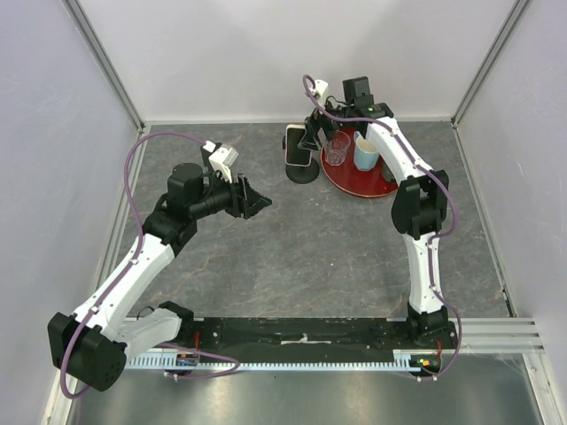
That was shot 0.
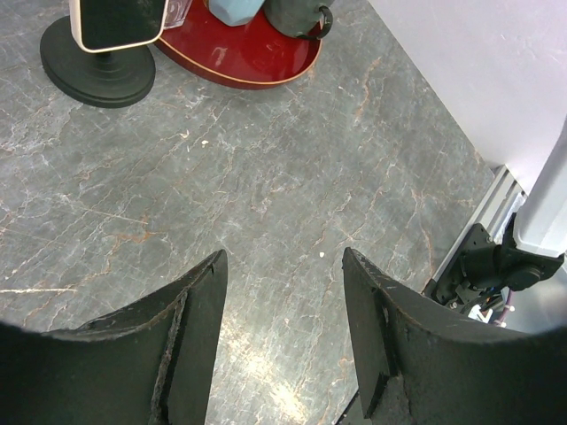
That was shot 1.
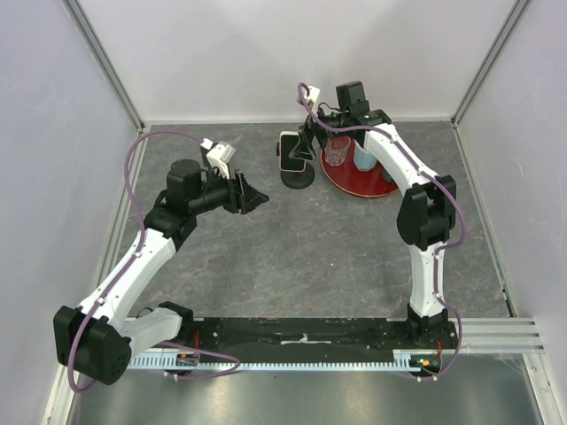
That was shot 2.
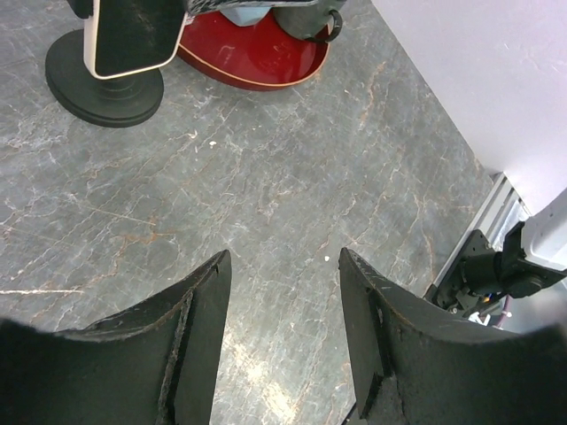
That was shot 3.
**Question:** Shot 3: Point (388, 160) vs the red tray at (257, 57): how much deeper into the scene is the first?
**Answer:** Approximately 0.085 m.

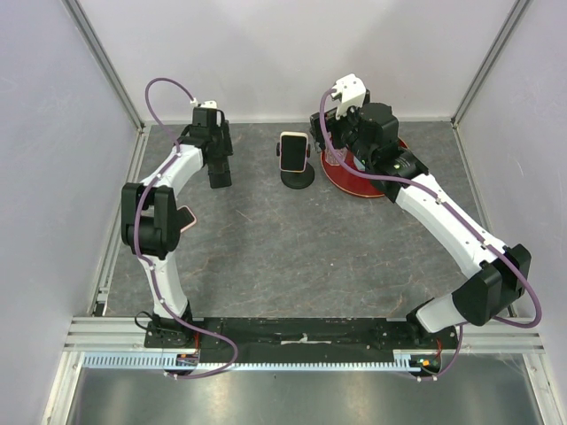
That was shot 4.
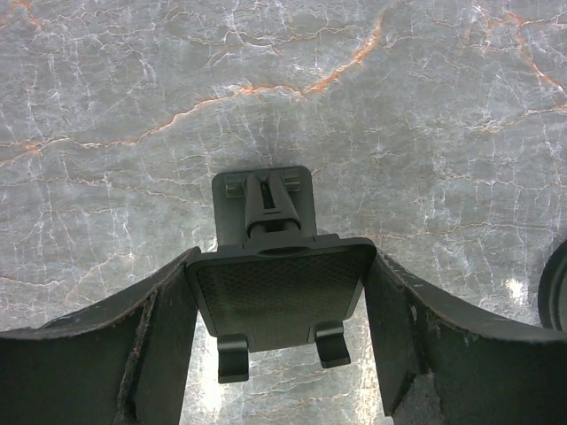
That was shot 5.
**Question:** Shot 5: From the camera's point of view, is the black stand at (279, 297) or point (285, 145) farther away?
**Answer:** That's point (285, 145).

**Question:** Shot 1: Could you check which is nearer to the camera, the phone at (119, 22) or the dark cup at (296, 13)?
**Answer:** That would be the phone.

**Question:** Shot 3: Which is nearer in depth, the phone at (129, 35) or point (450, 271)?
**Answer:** The phone at (129, 35) is the nearer one.

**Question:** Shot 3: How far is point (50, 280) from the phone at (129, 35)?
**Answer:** roughly 0.213 m

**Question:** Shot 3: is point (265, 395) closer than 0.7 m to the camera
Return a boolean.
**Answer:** true

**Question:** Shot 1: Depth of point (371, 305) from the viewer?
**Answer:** Somewhere near 0.097 m.

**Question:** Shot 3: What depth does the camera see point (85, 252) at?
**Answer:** About 0.317 m.

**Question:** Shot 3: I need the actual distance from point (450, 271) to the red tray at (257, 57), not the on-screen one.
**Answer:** ~0.444 m

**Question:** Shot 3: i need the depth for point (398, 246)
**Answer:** Roughly 0.527 m from the viewpoint.

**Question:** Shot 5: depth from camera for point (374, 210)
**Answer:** It's roughly 0.255 m from the lens.

